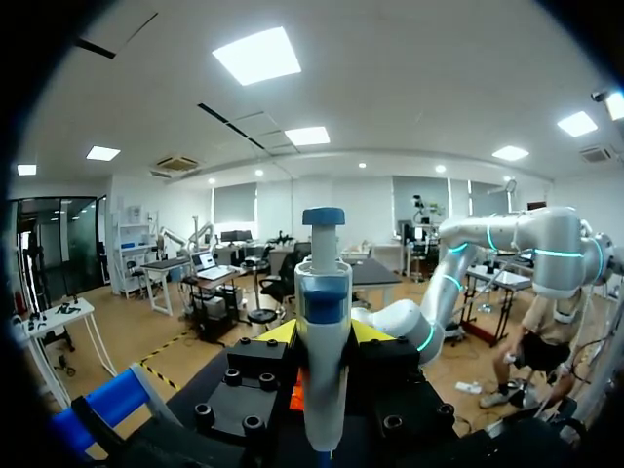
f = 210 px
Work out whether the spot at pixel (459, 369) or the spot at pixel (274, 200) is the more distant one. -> The spot at pixel (274, 200), I'd say.
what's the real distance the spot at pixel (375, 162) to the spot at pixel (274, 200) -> Straight line: 2.77 meters.
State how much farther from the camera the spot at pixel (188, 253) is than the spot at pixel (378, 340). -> By about 2.24 meters.
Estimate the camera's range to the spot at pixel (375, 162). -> That's 3.93 meters.
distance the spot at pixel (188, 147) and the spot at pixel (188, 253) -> It's about 1.79 meters.
